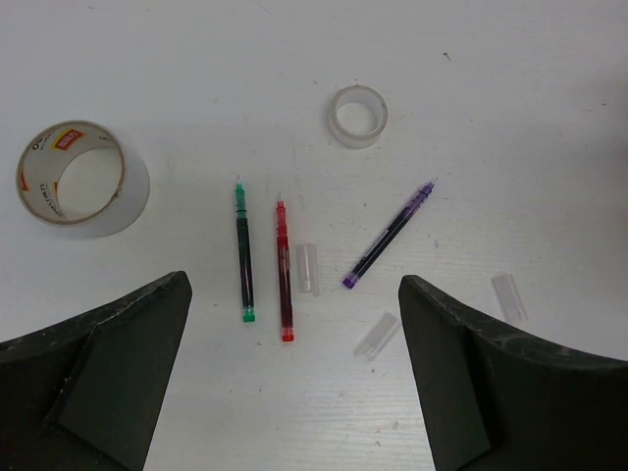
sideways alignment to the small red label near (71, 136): Left 19 cm
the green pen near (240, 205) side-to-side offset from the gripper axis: Left 5 cm
